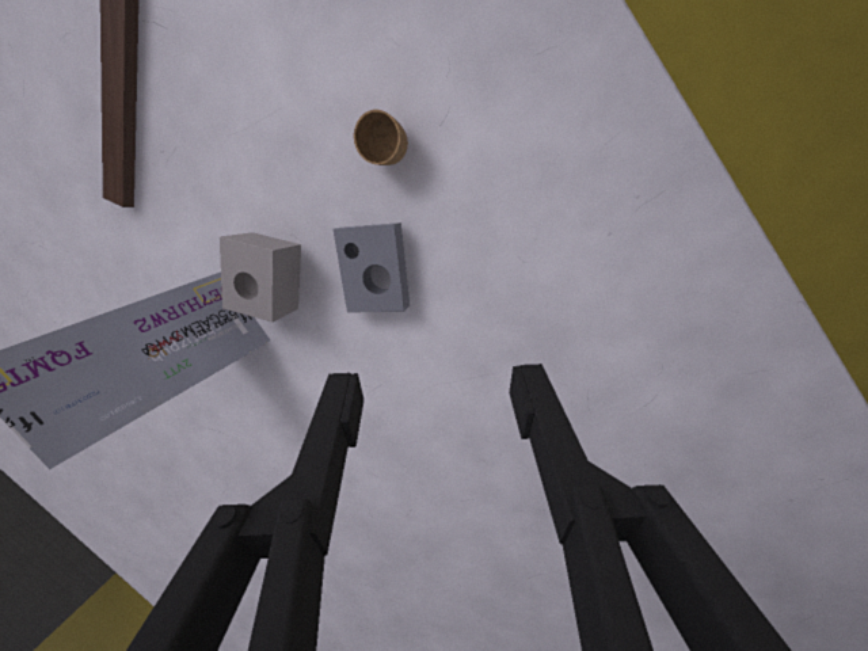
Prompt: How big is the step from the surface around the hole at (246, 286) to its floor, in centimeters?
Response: 1.1

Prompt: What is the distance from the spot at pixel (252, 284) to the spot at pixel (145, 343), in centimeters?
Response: 9.4

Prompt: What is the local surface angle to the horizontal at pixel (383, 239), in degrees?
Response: 0

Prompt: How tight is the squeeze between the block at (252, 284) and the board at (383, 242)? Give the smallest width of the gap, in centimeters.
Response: 4.3

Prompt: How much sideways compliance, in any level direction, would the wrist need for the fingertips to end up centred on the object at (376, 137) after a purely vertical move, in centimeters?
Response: 12.7

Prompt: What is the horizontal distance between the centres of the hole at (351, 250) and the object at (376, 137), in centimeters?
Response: 8.7

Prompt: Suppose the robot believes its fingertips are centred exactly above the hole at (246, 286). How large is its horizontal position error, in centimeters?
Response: 19.7

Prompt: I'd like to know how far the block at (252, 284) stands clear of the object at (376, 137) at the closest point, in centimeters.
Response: 10.1

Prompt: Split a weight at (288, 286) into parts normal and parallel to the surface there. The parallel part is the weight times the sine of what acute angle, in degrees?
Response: 90

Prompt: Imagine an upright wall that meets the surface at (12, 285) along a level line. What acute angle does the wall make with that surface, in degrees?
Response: 90

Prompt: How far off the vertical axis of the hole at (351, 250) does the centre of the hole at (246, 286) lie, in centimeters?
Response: 9.4

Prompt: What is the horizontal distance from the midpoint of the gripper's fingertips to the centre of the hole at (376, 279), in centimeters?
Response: 8.7

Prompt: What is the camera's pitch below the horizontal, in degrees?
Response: 67

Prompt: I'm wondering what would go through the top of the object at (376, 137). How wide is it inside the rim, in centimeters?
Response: 3.2

